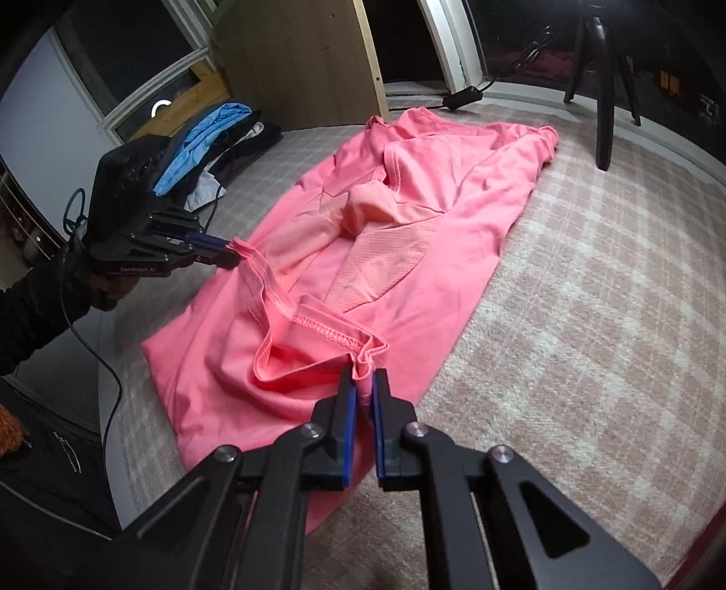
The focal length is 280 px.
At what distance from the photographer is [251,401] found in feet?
0.47

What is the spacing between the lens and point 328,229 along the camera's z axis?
0.20 metres

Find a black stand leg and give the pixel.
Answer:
(604, 114)

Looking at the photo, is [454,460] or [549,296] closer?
[454,460]

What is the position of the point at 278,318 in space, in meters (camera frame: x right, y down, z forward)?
(-0.050, 0.010, 0.161)

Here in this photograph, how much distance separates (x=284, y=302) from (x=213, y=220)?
0.28m

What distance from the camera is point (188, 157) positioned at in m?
0.32

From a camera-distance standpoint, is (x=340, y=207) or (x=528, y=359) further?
(x=340, y=207)

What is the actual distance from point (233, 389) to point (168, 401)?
7.6 cm

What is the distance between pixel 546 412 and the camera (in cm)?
10.1

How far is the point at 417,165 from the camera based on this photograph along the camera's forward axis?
20.6 cm

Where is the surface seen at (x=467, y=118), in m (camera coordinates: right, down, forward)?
(0.129, -0.229, 0.275)

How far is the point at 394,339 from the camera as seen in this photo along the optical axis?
0.445ft

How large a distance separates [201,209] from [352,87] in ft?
1.04

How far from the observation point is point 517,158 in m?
0.18

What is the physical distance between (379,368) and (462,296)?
0.06m

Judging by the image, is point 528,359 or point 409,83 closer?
point 528,359

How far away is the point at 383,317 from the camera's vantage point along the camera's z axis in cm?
14.6
